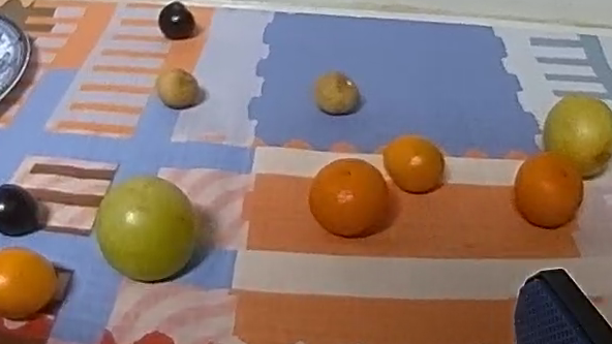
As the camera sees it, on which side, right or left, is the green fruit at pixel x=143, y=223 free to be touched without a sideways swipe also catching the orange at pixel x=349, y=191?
left
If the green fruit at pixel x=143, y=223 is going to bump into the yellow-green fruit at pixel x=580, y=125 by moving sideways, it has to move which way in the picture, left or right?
right
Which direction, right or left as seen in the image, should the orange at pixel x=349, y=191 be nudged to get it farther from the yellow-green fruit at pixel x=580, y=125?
left
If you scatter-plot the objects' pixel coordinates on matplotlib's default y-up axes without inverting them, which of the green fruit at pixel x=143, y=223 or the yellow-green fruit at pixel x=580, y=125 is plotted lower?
the yellow-green fruit
